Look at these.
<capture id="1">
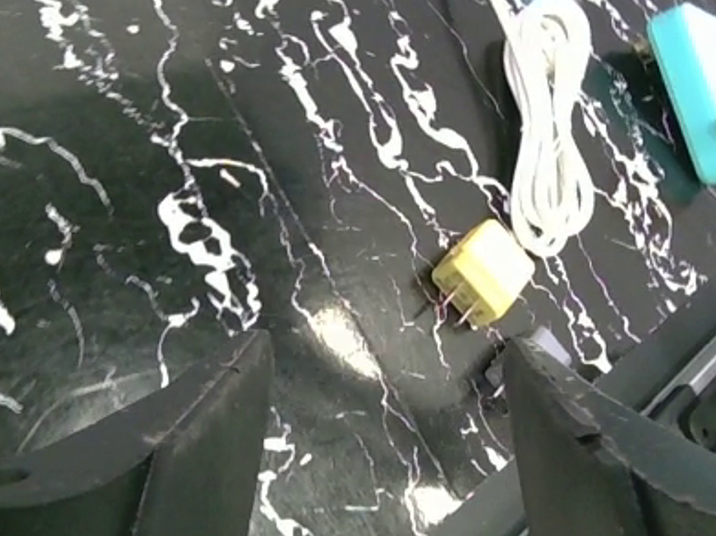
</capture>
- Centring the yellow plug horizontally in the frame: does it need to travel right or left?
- left
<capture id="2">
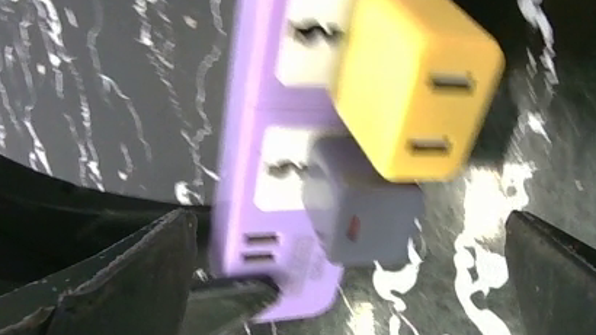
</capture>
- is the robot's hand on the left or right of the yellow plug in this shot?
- left
